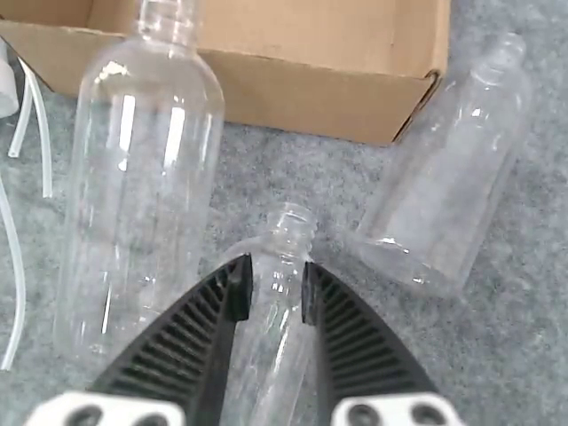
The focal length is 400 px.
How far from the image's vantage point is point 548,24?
195 millimetres

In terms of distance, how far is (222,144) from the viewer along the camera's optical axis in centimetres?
17.0

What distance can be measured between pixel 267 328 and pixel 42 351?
0.09 m

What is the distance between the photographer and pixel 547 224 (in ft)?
0.53

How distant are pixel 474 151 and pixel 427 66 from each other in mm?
49

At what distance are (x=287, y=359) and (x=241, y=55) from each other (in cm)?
11.0

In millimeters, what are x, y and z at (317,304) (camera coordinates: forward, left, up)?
(112, -7, -26)

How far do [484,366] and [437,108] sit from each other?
0.10m

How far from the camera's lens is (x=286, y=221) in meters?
0.16

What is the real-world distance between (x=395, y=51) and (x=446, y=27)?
54mm

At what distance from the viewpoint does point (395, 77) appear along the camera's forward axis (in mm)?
135

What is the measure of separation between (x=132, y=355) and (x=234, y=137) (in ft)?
0.34

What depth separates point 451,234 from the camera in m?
0.16

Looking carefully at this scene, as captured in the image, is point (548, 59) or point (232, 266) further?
point (548, 59)

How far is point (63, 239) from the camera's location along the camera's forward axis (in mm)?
162

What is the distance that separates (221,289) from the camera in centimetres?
11.4

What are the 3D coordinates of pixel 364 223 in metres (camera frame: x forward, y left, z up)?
(0.161, -0.029, -0.004)

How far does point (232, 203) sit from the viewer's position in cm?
16.3

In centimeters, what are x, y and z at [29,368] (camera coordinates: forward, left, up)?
(14.9, 9.8, -5.8)

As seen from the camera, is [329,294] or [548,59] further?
[548,59]
